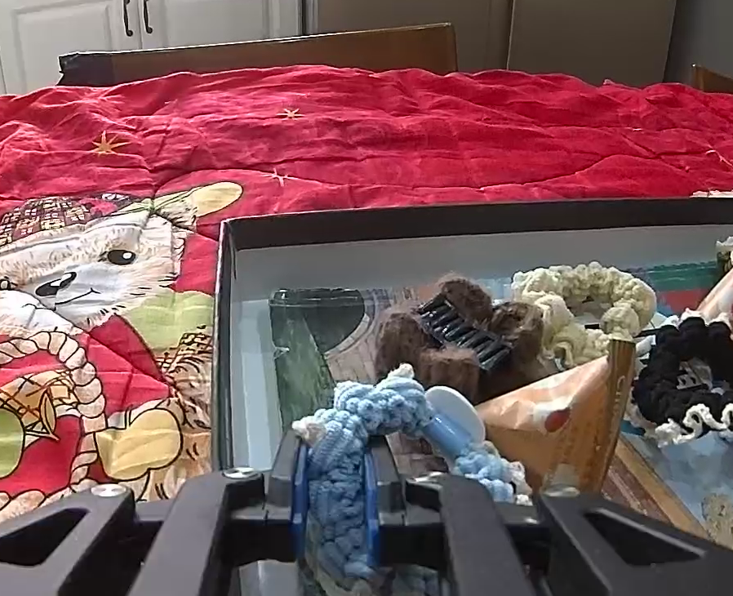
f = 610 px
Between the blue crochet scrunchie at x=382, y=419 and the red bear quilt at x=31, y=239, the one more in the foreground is the blue crochet scrunchie.
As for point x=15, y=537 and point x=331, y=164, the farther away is point x=331, y=164.
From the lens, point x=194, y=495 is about 3.7 inches away.
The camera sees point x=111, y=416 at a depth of 7.8 inches.
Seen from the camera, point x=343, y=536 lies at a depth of 5.1 inches.
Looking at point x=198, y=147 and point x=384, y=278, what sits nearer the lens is point x=384, y=278.
